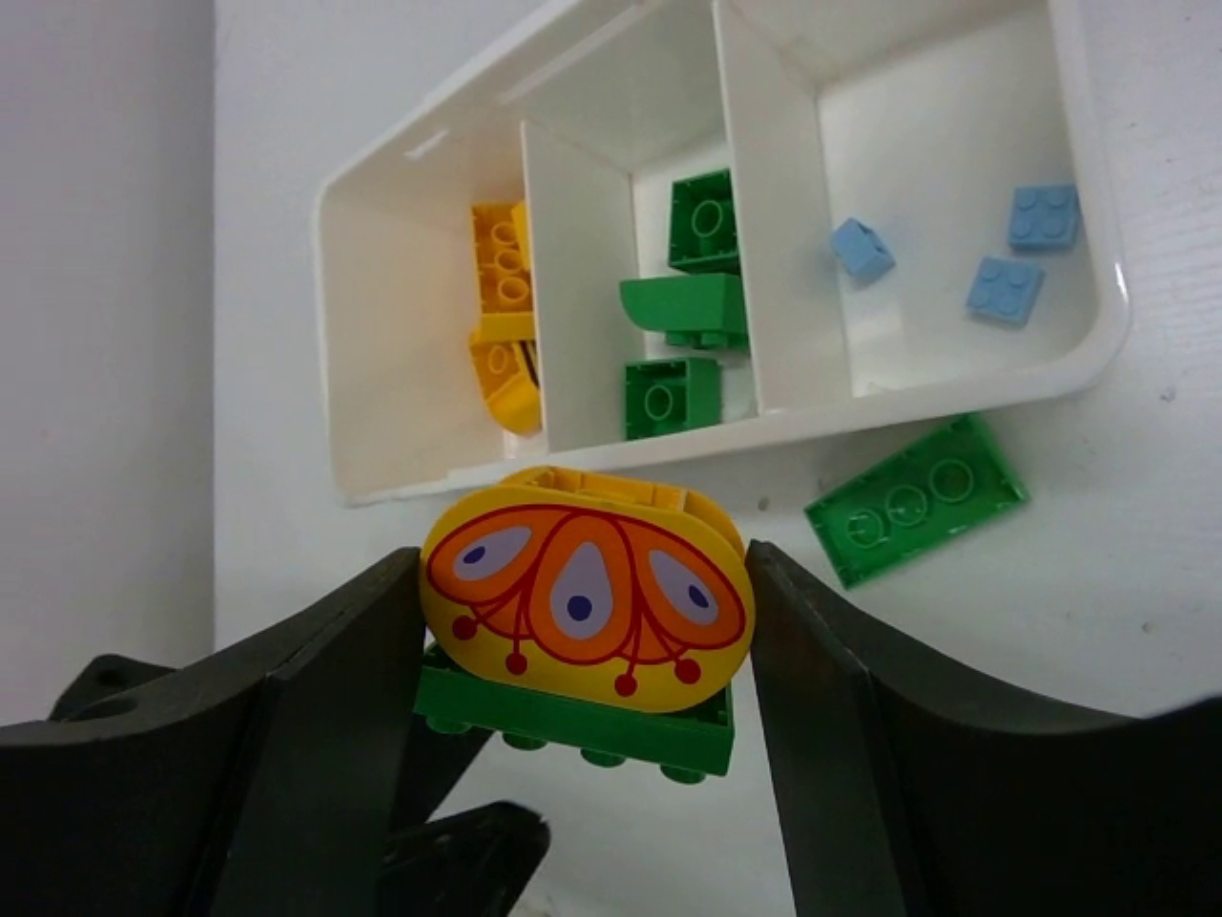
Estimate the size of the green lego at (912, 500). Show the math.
True size ~ 6.4 cm
Edge pixels: (823, 547), (1001, 454)
Size in pixels = sqrt((1001 - 823)**2 + (547 - 454)**2) = 201 px
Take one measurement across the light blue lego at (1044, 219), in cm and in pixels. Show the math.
True size ~ 1.8 cm
Edge pixels: (1044, 186), (1044, 249)
Size in pixels = 249 - 186 = 63 px
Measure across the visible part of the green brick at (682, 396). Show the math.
True size ~ 3.5 cm
Edge pixels: (627, 401), (718, 393)
Size in pixels = sqrt((718 - 627)**2 + (401 - 393)**2) = 91 px
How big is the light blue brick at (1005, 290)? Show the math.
True size ~ 1.7 cm
Edge pixels: (974, 282), (1035, 298)
Size in pixels = sqrt((1035 - 974)**2 + (298 - 282)**2) = 63 px
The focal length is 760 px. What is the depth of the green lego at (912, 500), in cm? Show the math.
Depth = focal length * true size / size in pixels = 760 * 6.4 / 201 = 24.2 cm
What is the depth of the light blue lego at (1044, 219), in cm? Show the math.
Depth = focal length * true size / size in pixels = 760 * 1.8 / 63 = 21.7 cm
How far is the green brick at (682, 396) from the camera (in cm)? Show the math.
Depth = focal length * true size / size in pixels = 760 * 3.5 / 91 = 29.2 cm
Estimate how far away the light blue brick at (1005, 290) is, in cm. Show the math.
Depth = focal length * true size / size in pixels = 760 * 1.7 / 63 = 20.5 cm
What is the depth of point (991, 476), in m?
0.221
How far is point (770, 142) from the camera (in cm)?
22.9
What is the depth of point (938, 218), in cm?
23.7
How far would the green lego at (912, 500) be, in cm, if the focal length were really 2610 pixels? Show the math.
Depth = focal length * true size / size in pixels = 2610 * 6.4 / 201 = 83.1 cm
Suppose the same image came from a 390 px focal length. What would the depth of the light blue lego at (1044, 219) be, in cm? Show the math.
Depth = focal length * true size / size in pixels = 390 * 1.8 / 63 = 11.1 cm
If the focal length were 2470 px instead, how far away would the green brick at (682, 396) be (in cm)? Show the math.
Depth = focal length * true size / size in pixels = 2470 * 3.5 / 91 = 95.0 cm
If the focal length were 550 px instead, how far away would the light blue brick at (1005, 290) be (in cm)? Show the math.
Depth = focal length * true size / size in pixels = 550 * 1.7 / 63 = 14.8 cm
